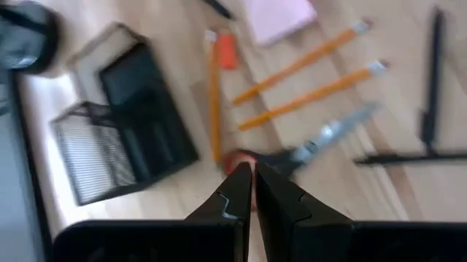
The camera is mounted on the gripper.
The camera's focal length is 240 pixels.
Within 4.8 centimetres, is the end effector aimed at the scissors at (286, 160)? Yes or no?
no
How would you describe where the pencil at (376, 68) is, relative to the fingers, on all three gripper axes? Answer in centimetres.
The gripper-frame move from the fingertips to the pencil at (376, 68) is 13.8 centimetres right, 3.6 centimetres up and 15.9 centimetres forward.
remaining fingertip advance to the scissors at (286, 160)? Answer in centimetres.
Looking down the gripper's axis, the fingertips are behind the scissors at (286, 160) by 14.3 centimetres.
